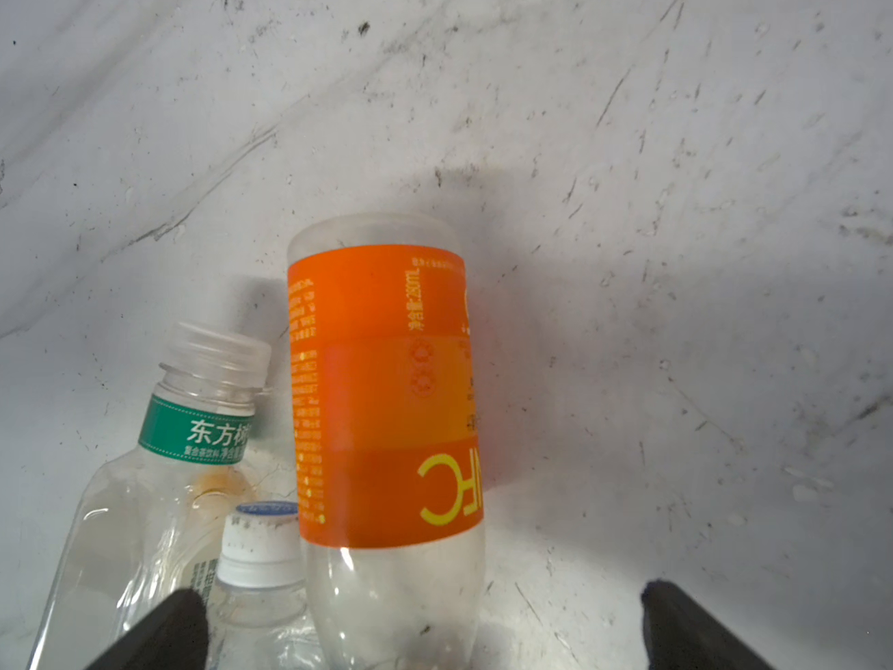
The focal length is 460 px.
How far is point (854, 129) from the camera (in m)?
0.13
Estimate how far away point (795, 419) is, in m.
0.13
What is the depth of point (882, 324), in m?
0.12
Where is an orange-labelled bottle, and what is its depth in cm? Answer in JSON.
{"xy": [392, 507], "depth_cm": 12.1}
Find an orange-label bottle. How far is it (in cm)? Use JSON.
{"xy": [378, 302], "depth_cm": 12.6}
